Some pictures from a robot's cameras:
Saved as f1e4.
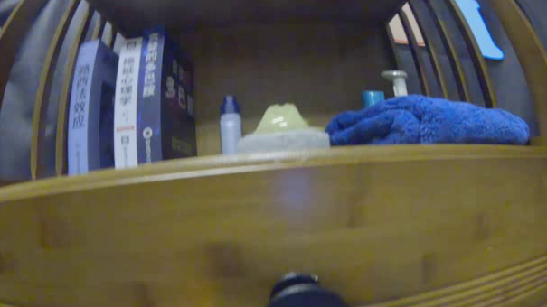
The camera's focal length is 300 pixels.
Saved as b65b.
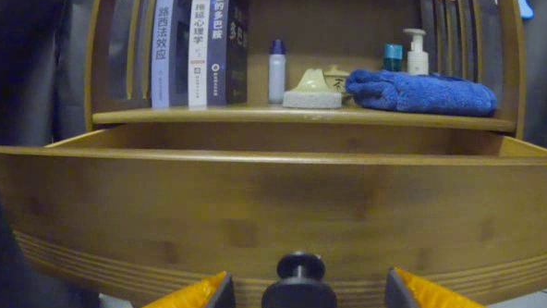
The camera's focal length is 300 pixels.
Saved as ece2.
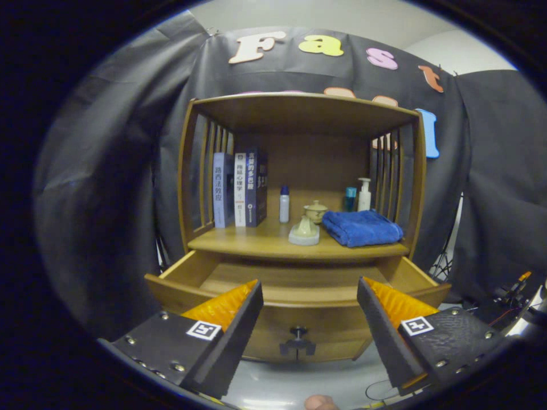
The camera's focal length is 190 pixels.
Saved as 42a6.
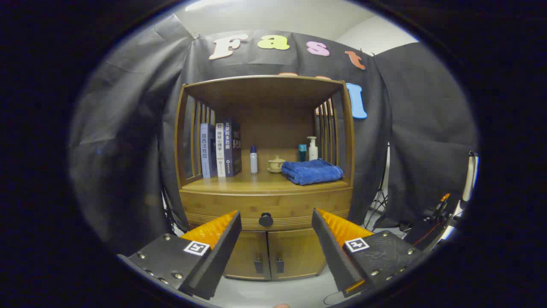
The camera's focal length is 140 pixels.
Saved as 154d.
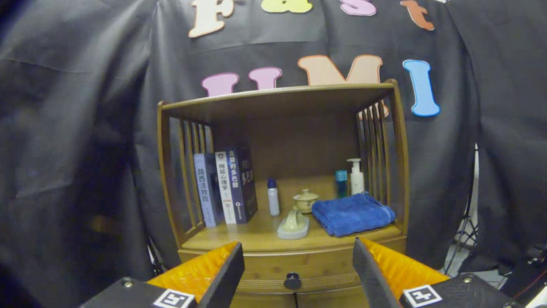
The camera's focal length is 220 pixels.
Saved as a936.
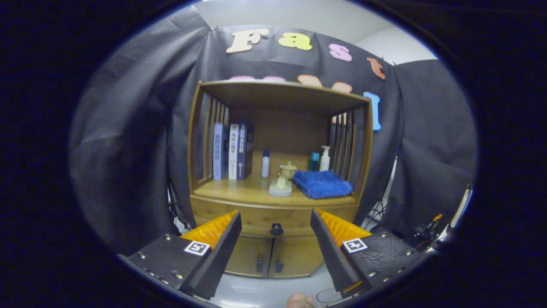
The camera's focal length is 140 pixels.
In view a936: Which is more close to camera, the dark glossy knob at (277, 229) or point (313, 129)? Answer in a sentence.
Comparing the dark glossy knob at (277, 229) with point (313, 129), the nearer to the camera is the dark glossy knob at (277, 229).

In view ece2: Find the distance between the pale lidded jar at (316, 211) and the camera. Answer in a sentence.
In camera coordinates, the pale lidded jar at (316, 211) has a depth of 587 millimeters.

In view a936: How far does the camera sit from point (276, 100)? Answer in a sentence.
Relative to the camera, point (276, 100) sits at a depth of 503 millimeters.

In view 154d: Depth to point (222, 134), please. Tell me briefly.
The z-distance from the camera to point (222, 134) is 819 millimeters.

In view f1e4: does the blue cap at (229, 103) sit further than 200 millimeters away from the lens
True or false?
true

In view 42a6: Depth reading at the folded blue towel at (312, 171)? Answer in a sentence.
The camera's distance to the folded blue towel at (312, 171) comes out to 441 millimeters.

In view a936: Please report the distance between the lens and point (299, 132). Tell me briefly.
The depth of point (299, 132) is 706 millimeters.

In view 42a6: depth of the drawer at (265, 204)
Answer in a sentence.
The estimated depth of the drawer at (265, 204) from the camera is 389 millimeters.

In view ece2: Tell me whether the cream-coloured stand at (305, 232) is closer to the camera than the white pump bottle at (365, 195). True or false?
true

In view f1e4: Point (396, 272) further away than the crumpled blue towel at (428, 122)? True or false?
false

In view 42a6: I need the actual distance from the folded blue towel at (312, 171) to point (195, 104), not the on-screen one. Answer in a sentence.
distance from the folded blue towel at (312, 171) to point (195, 104) is roughly 531 millimeters

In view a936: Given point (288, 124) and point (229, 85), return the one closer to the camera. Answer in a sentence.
Out of point (288, 124) and point (229, 85), closest to the camera is point (229, 85).

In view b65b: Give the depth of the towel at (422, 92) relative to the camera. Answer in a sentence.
The camera sees the towel at (422, 92) at a depth of 318 millimeters.

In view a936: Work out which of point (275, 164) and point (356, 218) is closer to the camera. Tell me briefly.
Depth-wise, of point (275, 164) and point (356, 218), the nearer is point (275, 164).

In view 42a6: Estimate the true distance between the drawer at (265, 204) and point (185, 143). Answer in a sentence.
As the crow flies, the drawer at (265, 204) to point (185, 143) is 621 millimeters.

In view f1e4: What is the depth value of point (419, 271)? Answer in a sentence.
Seen from the camera, point (419, 271) lies at a depth of 145 millimeters.

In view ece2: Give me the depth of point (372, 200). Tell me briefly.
The camera is separated from point (372, 200) by 609 millimeters.

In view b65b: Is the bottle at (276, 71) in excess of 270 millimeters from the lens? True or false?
true

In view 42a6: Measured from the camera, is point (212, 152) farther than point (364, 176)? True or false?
false

